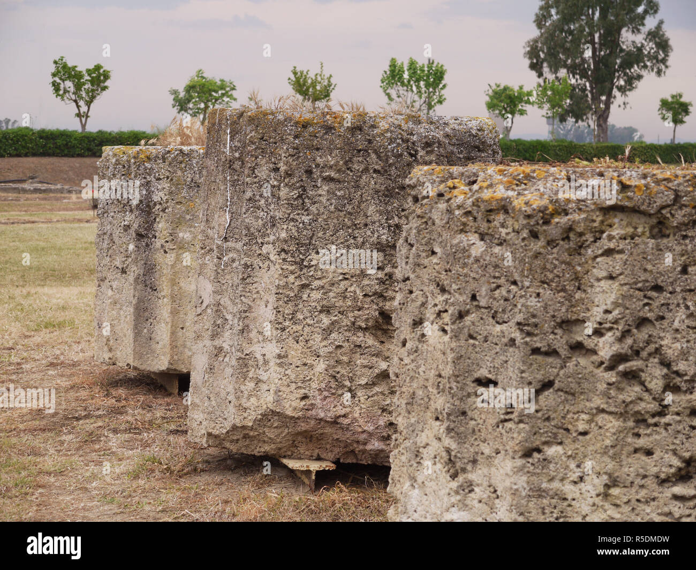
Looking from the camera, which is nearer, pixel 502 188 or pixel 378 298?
pixel 502 188

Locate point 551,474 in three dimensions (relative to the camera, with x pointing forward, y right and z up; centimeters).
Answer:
(266, 75, -70)

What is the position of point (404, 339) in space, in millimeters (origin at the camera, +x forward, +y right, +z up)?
(3266, 256, -245)

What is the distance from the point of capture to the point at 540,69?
5372 centimetres

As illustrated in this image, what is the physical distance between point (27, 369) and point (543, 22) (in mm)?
52654

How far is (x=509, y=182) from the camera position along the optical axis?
9.11 ft

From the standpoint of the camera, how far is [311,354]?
449 cm

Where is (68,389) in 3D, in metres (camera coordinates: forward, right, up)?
(7.29, -2.82, -1.06)

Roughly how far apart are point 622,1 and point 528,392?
5428 cm

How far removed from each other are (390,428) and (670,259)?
238cm

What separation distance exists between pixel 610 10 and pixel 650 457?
54.3 meters

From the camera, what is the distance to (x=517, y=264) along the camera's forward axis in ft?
8.77

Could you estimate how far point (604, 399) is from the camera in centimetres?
266

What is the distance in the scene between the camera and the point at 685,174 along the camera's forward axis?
263 cm

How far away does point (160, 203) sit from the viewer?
22.1ft

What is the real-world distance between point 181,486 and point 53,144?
3656 centimetres

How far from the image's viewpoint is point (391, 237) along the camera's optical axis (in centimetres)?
445

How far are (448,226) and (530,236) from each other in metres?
0.36

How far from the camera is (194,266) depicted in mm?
6777
